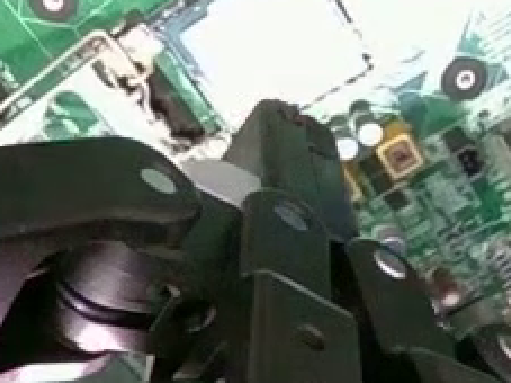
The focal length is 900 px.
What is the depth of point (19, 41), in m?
0.23
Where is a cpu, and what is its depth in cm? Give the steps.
Position in the image: (264, 28)
Endpoints: (201, 90), (331, 1)
Apparent size = √((331 - 201)² + (90 - 1)²) = 158 px
Physical size ≈ 3.9 cm
Distance from the camera = focal length · physical size / apparent size = 900 · 3.9 / 158 = 22.2 cm
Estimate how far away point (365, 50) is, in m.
0.23
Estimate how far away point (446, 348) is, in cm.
11.5
